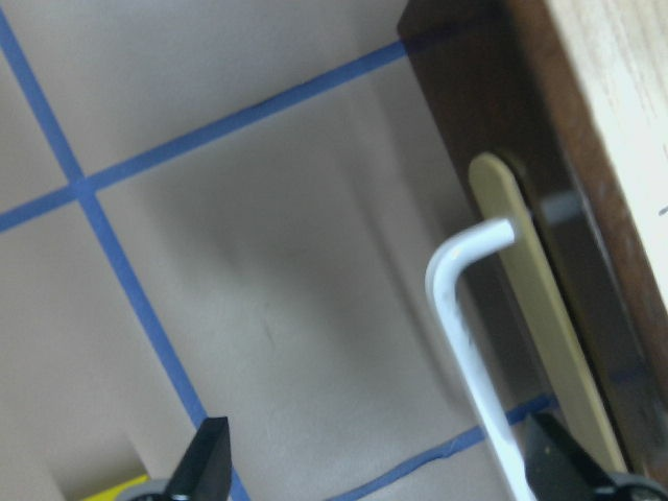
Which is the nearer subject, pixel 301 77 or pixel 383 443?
pixel 301 77

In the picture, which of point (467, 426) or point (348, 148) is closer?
point (348, 148)

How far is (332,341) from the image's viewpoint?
316 mm

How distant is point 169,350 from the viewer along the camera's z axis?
304mm

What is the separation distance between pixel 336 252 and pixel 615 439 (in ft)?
0.579

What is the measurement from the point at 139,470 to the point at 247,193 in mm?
189

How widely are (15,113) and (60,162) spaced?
3.6cm

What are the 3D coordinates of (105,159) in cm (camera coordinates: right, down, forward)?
(-13.9, -5.3, 28.7)

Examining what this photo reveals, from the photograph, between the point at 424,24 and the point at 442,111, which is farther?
the point at 442,111

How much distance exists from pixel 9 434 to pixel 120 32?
252mm

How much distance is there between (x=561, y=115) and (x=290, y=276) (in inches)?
7.34

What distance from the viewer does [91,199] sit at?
288 mm

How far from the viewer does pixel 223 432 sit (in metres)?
0.137

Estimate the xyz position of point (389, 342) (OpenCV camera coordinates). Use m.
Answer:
(0.031, 0.061, 0.320)

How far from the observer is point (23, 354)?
293 mm

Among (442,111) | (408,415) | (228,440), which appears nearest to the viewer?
(228,440)

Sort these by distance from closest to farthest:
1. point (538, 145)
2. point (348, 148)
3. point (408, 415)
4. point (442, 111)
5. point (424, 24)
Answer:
point (538, 145) → point (424, 24) → point (442, 111) → point (348, 148) → point (408, 415)

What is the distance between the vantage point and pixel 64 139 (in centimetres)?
28.3

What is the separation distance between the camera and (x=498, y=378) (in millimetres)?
331

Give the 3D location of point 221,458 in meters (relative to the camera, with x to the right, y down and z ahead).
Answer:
(-0.033, 0.057, 0.132)

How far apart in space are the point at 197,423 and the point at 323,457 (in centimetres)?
8.5

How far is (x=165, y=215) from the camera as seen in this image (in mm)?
294

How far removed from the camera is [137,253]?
29.5 cm
